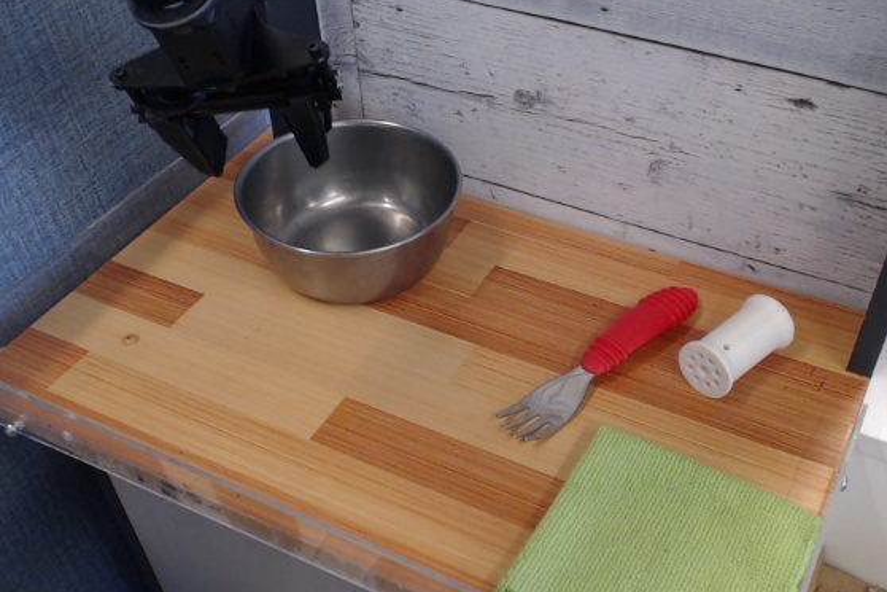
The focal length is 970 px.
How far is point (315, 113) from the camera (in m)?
0.451
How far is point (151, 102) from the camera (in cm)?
45.3
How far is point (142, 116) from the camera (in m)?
0.464
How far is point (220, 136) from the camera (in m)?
0.500
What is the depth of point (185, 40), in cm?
40.9
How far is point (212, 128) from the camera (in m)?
0.491
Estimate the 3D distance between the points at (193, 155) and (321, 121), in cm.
7.0
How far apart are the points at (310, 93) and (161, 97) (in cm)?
7.1
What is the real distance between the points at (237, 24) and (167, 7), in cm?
4.0
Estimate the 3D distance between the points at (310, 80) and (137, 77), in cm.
7.8
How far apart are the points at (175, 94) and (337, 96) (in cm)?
7.8
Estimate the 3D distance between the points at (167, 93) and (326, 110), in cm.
7.5
